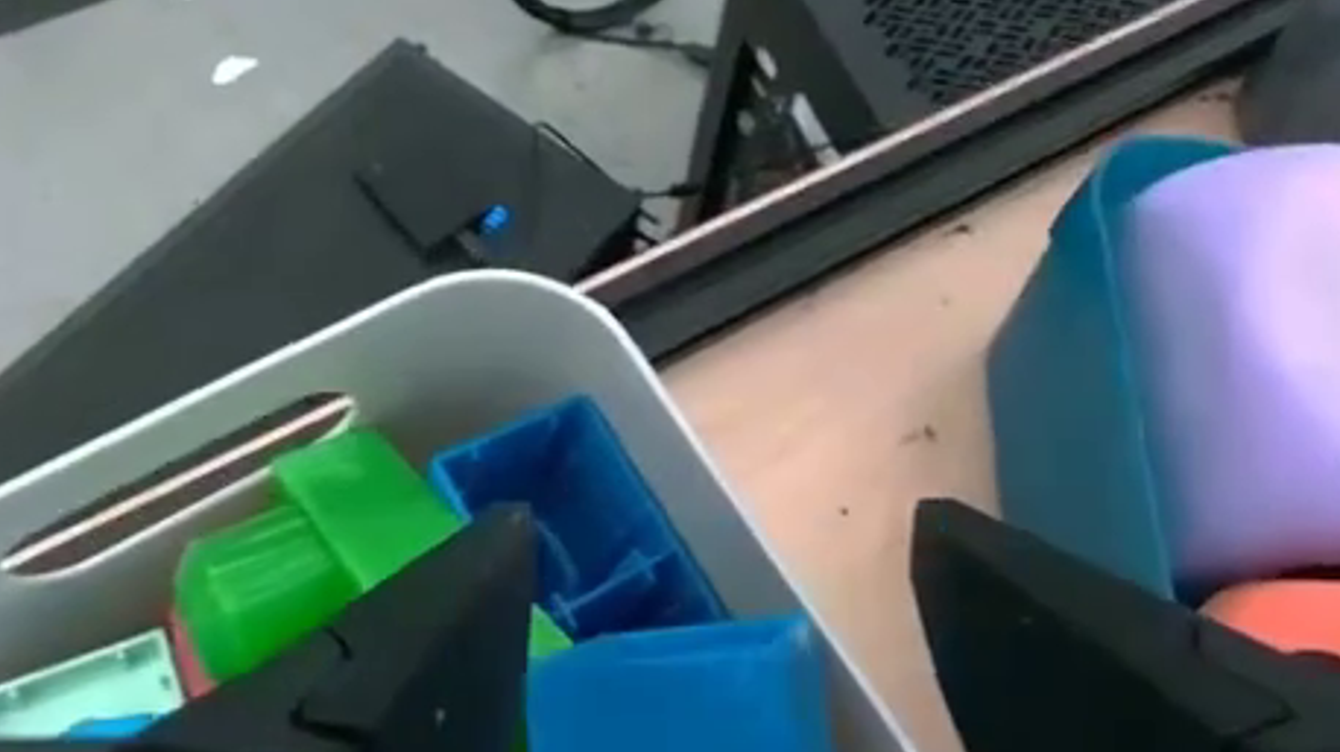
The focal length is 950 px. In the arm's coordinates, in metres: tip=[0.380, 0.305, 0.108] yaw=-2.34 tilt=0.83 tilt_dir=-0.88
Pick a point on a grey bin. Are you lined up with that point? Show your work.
Grey bin: pixel (650, 416)
Where the gripper would land if lowered vertically: (654, 625)
Gap right in the image ≈ -0.004 m
Gap up in the image ≈ 0.028 m
Image right, in the arm's axes = (cos(yaw), sin(yaw)) = (cos(-2.34), sin(-2.34)) = (-0.696, -0.718)
Image up, in the arm's axes = (-sin(yaw), cos(yaw)) = (0.718, -0.696)
Move = gap right * image right + gap up * image up = -0.004 * (-0.696, -0.718) + 0.028 * (0.718, -0.696) = (0.023, -0.017) m
Target = tip + move = (0.380, 0.305) + (0.023, -0.017) = (0.403, 0.288) m
Distance to move = sqrt(0.023^2 + (-0.017)^2) = 0.029 m
Lined up (within 0.02 m)? 0.029 >= 0.02, so no
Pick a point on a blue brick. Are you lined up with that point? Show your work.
Blue brick: pixel (665, 680)
Where the gripper would land if lowered vertically: (654, 625)
Gap right in the image ≈ -0.005 m
Gap up in the image ≈ -0.015 m
Image right, in the arm's axes = (cos(yaw), sin(yaw)) = (cos(-2.34), sin(-2.34)) = (-0.696, -0.718)
Image up, in the arm's axes = (-sin(yaw), cos(yaw)) = (0.718, -0.696)
Move = gap right * image right + gap up * image up = -0.005 * (-0.696, -0.718) + (-0.015) * (0.718, -0.696) = (-0.007, 0.014) m
Target = tip + move = (0.380, 0.305) + (-0.007, 0.014) = (0.373, 0.319) m
Distance to move = sqrt((-0.007)^2 + 0.014^2) = 0.016 m
Lined up (within 0.02 m)? 0.016 < 0.02, so yes
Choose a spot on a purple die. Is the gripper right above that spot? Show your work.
Purple die: pixel (1323, 358)
Where the gripper would land if lowered vertically: (654, 625)
Gap right in the image ≈ 0.107 m
Gap up in the image ≈ 0.039 m
Image right, in the arm's axes = (cos(yaw), sin(yaw)) = (cos(-2.34), sin(-2.34)) = (-0.696, -0.718)
Image up, in the arm's axes = (-sin(yaw), cos(yaw)) = (0.718, -0.696)
Move = gap right * image right + gap up * image up = 0.107 * (-0.696, -0.718) + 0.039 * (0.718, -0.696) = (-0.046, -0.104) m
Target = tip + move = (0.380, 0.305) + (-0.046, -0.104) = (0.334, 0.201) m
Distance to move = sqrt((-0.046)^2 + (-0.104)^2) = 0.114 m
Lined up (within 0.02 m)? 0.114 >= 0.02, so no
